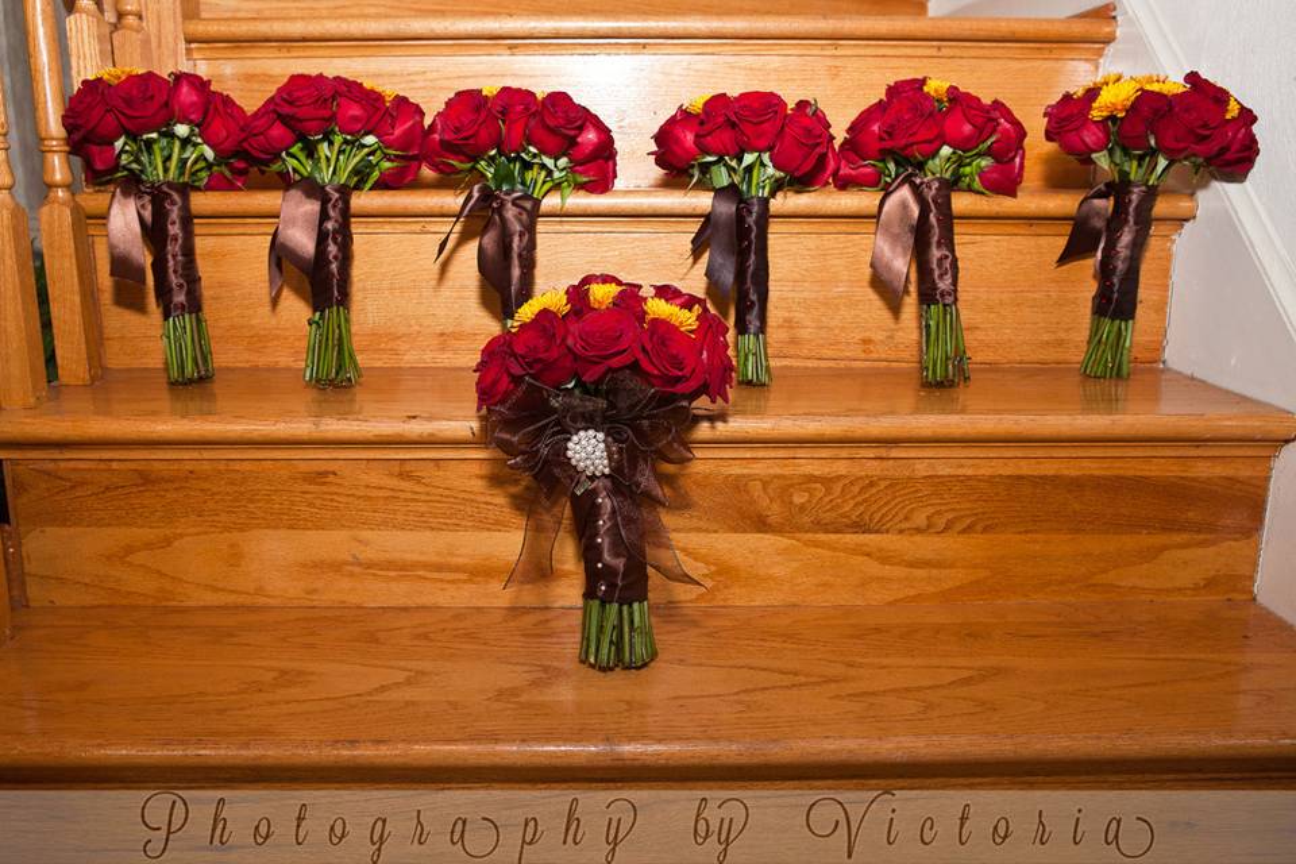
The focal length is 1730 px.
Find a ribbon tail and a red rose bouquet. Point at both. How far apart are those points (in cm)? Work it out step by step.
Ribbon tail: at (895, 234), depth ≈ 170.0 cm
Red rose bouquet: at (604, 436), depth ≈ 146.6 cm
Offset across the image ≈ 34.5 cm
Depth offset = 170.0 − 146.6 = 23.4 cm
Total distance = √(offset across the image² + depth offset²) = √(34.5² + 23.4²) = 41.7 cm
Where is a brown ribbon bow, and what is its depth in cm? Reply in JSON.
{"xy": [604, 497], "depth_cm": 148.5}
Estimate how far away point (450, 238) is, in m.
1.773
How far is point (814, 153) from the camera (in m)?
1.654
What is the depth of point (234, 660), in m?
1.525
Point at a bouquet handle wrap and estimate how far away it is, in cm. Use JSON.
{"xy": [504, 243], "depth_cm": 167.2}
